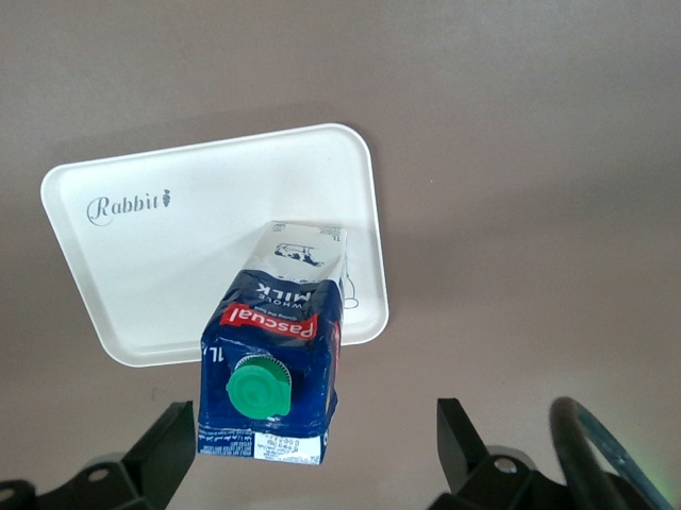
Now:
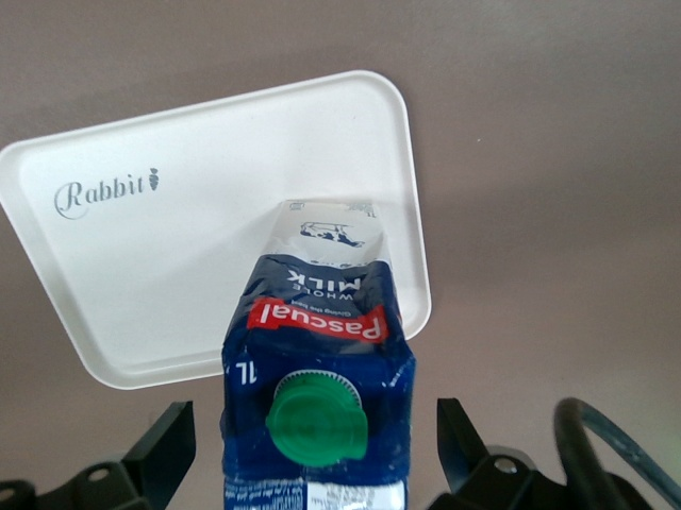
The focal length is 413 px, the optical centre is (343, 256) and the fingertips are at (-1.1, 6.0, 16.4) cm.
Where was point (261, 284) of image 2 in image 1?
[236, 292]
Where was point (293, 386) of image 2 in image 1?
[246, 365]
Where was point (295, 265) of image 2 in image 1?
[264, 279]
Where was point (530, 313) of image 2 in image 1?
[474, 325]
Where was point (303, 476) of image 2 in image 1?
[251, 428]
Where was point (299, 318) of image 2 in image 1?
[257, 319]
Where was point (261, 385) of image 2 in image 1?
[225, 363]
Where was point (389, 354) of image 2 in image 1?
[312, 348]
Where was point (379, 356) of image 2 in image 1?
[306, 349]
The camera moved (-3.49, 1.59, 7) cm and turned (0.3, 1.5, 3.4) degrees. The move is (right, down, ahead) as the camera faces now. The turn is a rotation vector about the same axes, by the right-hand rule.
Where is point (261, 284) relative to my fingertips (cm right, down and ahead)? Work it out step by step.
Match in image 1: (236, 292)
Lens distortion: small
Corrected for the turn = (236, 292) rotated by (-0.3, -1.5, -3.4) degrees = (227, 301)
Parallax in x = 227 - 261 = -34 px
Pixels from centre = 227 - 343 = -116 px
Depth = (focal length * move right - pixels from centre * move ahead) / parallax = (413 * (-3.49) - (-116) * 7) / (-34) = (-1441.37 - (-812)) / (-34) = -629.37 / (-34) = 18.5 cm
Right of the camera = (x - centre x) * depth / focal length = (261 - 343) * 18.5 / 413 = -3.7 cm
Down from the camera = (y - centre y) * depth / focal length = (284 - 256) * 18.5 / 413 = 1.3 cm
Offset = (right, down, depth) - fingertips = (-3.7, 1.3, 18.5) - (-1.1, 6.0, 16.4) = (-2.6, -4.7, 2.1) cm
Between the fingers? no
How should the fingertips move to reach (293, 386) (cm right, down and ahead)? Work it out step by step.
Match in image 1: (246, 365)
Lens distortion: small
Corrected for the turn = (246, 365) rotated by (-0.3, -1.5, -3.4) degrees = (241, 374)
Parallax in x = 241 - 293 = -52 px
Pixels from centre = 241 - 343 = -102 px
Depth = (focal length * move right - pixels from centre * move ahead) / parallax = (413 * (-3.49) - (-102) * 7) / (-52) = (-1441.37 - (-714)) / (-52) = -727.37 / (-52) = 14.0 cm
Right of the camera = (x - centre x) * depth / focal length = (293 - 343) * 14.0 / 413 = -1.7 cm
Down from the camera = (y - centre y) * depth / focal length = (386 - 256) * 14.0 / 413 = 4.4 cm
Offset = (right, down, depth) - fingertips = (-1.7, 4.4, 14.0) - (-1.1, 6.0, 16.4) = (-0.6, -1.6, -2.4) cm
Between the fingers? no
